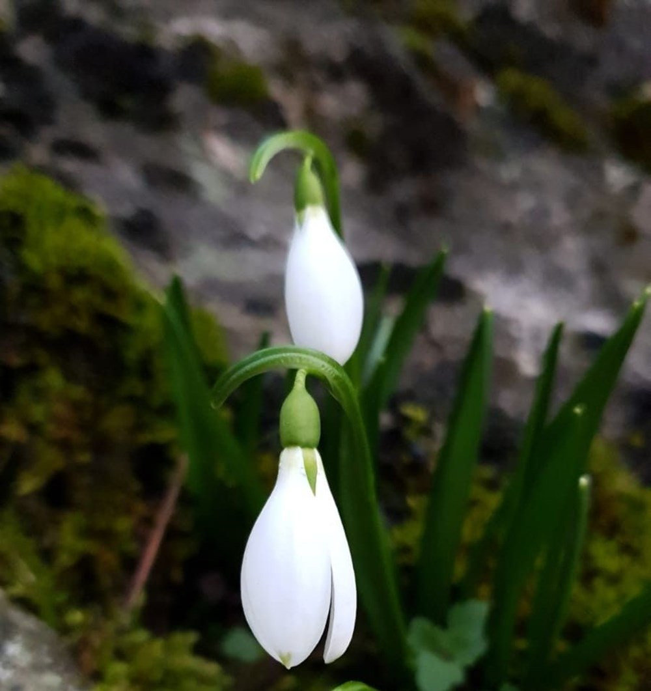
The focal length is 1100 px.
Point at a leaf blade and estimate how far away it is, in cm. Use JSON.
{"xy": [454, 475], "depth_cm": 15.2}
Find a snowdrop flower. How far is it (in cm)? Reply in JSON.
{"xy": [298, 550], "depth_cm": 10.9}
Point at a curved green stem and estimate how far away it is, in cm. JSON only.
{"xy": [351, 495], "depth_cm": 13.2}
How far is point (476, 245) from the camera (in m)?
0.21
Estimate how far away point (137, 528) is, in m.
0.17
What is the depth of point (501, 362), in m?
0.20
